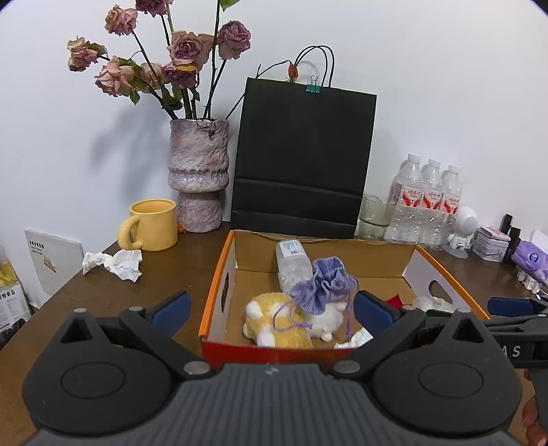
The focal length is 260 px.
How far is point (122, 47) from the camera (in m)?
0.47
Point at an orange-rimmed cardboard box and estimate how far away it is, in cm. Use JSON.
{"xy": [219, 274], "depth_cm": 27.4}
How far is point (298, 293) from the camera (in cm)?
27.0
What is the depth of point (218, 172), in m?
0.50
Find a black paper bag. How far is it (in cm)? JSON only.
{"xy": [301, 161], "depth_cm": 46.7}
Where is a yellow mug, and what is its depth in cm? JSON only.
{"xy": [152, 225], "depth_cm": 42.3}
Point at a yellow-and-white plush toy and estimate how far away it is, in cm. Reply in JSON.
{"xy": [274, 323], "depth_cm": 23.0}
